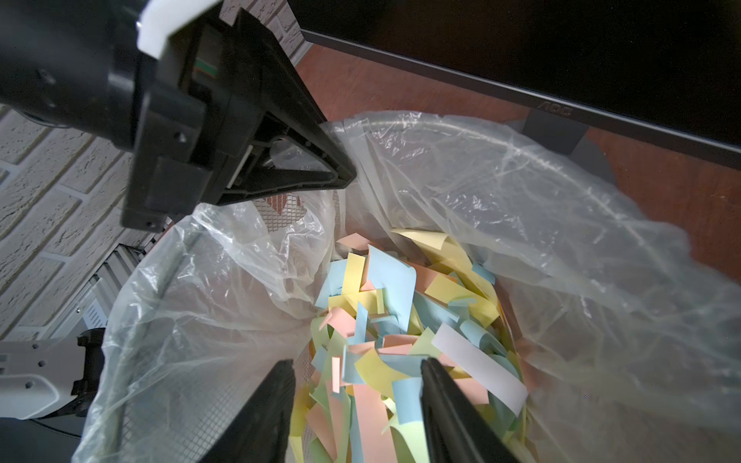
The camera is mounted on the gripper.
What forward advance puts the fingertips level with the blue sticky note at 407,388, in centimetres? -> ~3.9 cm.
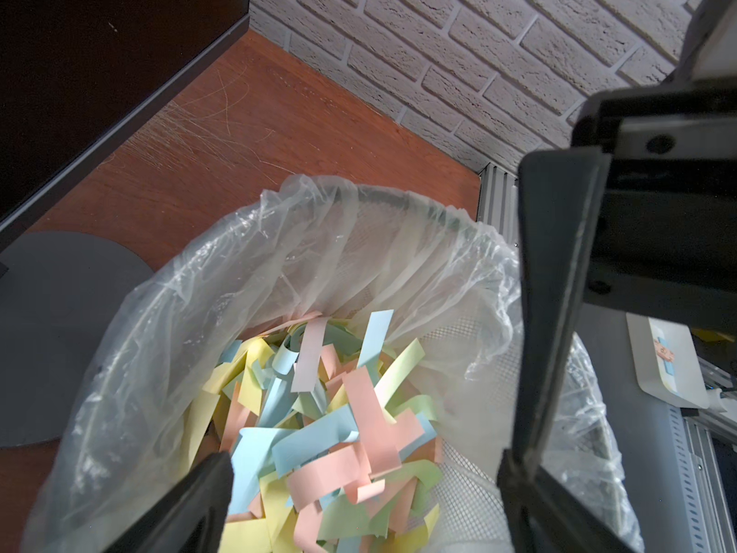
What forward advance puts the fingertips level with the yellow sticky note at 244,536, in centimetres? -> ~4.5 cm.
